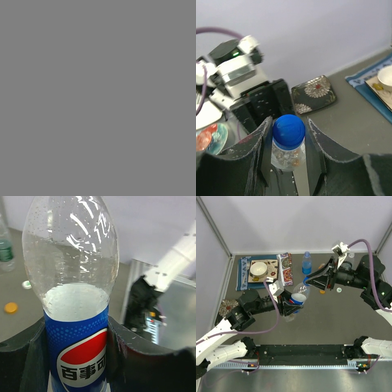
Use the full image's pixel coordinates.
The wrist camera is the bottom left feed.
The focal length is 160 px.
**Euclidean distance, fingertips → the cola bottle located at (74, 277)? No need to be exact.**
~7 centimeters.

